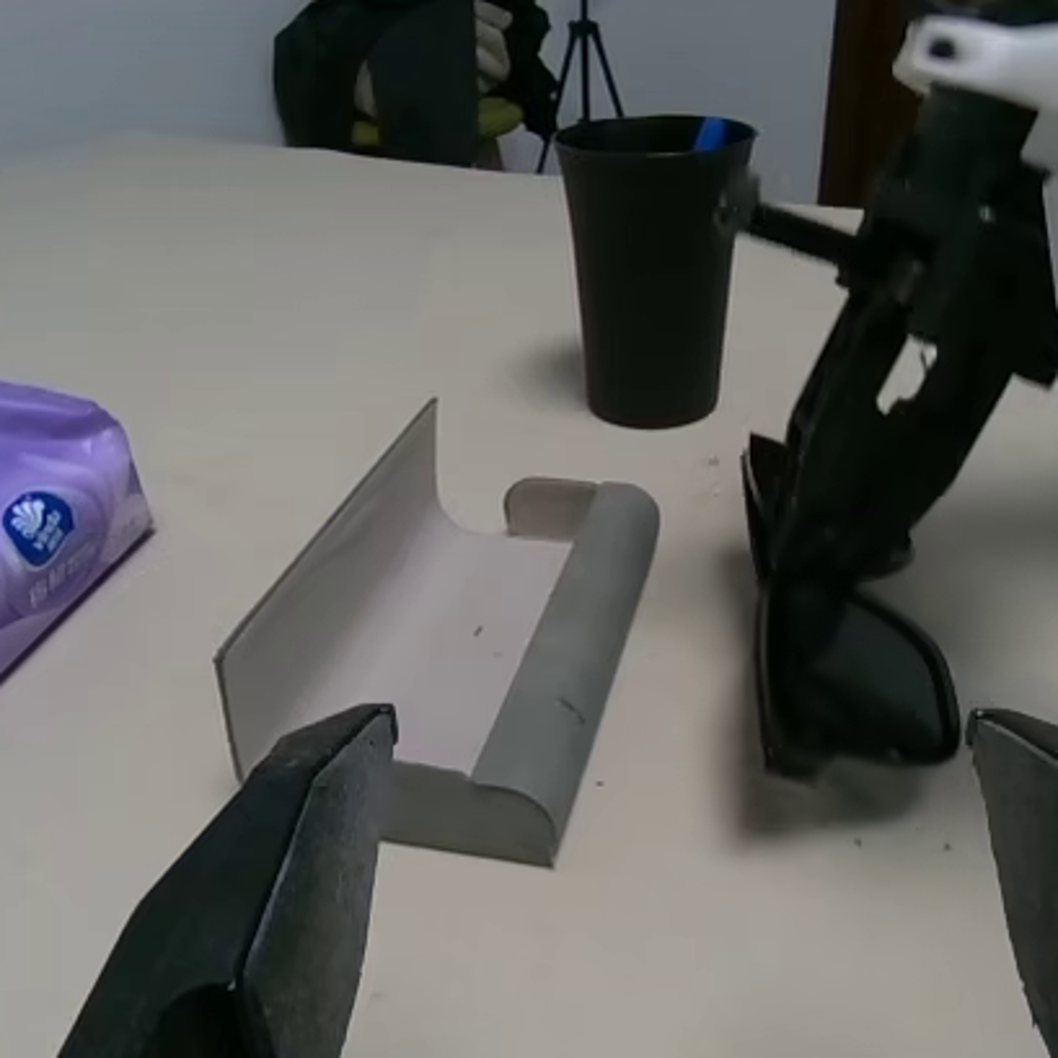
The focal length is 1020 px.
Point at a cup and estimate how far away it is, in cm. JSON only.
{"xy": [650, 244], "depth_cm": 39.0}
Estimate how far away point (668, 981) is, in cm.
21.7
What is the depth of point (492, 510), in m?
0.389
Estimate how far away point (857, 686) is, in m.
0.237
